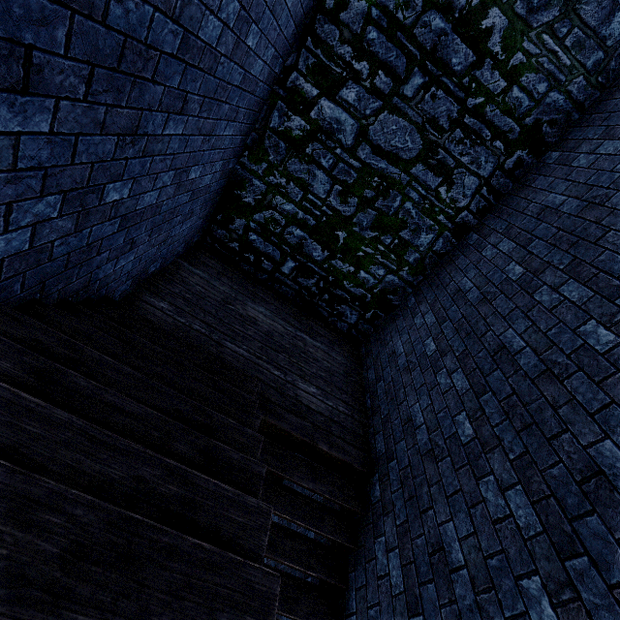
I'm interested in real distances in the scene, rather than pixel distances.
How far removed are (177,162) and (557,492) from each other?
441 cm

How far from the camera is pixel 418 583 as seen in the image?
2885 mm

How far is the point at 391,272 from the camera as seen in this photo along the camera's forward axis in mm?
6008

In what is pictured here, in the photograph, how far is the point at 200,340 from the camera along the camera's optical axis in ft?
13.8

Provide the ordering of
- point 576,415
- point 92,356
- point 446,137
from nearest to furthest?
point 92,356
point 576,415
point 446,137

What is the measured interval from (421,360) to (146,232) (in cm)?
405

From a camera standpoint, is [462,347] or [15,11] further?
[462,347]

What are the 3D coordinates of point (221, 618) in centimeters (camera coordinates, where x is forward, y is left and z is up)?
(100, 28, -99)

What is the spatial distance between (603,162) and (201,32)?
4.55 metres

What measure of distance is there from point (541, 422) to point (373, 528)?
7.49 feet

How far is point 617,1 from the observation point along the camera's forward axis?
3.97 m

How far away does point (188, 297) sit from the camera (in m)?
4.70

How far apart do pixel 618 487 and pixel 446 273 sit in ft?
12.5

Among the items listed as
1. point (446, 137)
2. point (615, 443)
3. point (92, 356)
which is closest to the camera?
point (92, 356)

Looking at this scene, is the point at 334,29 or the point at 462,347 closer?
the point at 462,347

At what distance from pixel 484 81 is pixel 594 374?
428 centimetres

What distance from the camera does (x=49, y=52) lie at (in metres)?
1.36

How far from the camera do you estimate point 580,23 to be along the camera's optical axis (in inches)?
161

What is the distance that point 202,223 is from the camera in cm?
556

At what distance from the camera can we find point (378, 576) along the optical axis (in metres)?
3.29

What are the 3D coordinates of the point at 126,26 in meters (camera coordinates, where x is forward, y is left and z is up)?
(1.65, 0.98, 1.51)

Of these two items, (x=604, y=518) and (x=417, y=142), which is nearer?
(x=604, y=518)

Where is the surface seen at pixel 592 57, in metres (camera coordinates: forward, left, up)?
(4.25, -3.87, 3.46)
